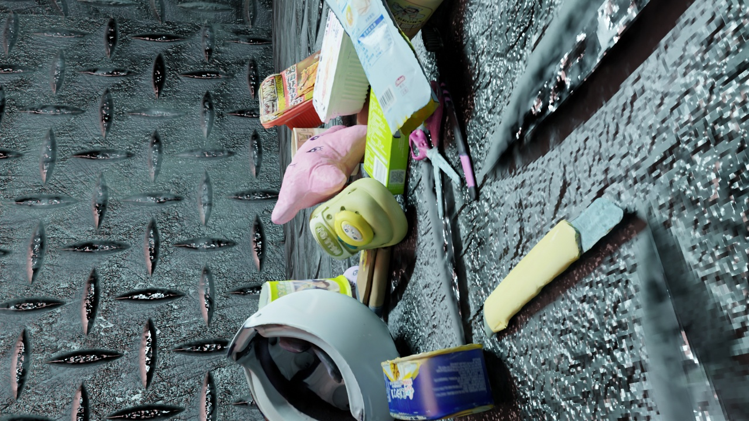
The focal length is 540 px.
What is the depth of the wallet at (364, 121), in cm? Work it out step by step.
Opposite edges: (370, 87), (361, 163)
Real span across the view: about 10.8 cm
Span in pixels = sqrt((370 - 361)^2 + (163 - 87)^2) = 77 px
Depth = focal length * real span / span in pixels = 540 * 10.8 / 77 = 75.7 cm
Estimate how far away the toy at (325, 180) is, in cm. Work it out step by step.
Opposite edges: (351, 126), (282, 224)
Real span across the view: about 17.0 cm
Span in pixels = sqrt((351 - 282)^2 + (224 - 126)^2) = 120 px
Depth = focal length * real span / span in pixels = 540 * 17.0 / 120 = 76.5 cm
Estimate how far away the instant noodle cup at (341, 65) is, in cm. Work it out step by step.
Opposite edges: (340, 22), (322, 121)
Real span across the view: about 14.4 cm
Span in pixels = sqrt((340 - 322)^2 + (121 - 22)^2) = 101 px
Depth = focal length * real span / span in pixels = 540 * 14.4 / 101 = 77.0 cm
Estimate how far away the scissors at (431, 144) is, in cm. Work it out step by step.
Opposite edges: (433, 81), (443, 218)
Real span across the view: about 13.5 cm
Span in pixels = sqrt((443 - 433)^2 + (218 - 81)^2) = 137 px
Depth = focal length * real span / span in pixels = 540 * 13.5 / 137 = 53.2 cm
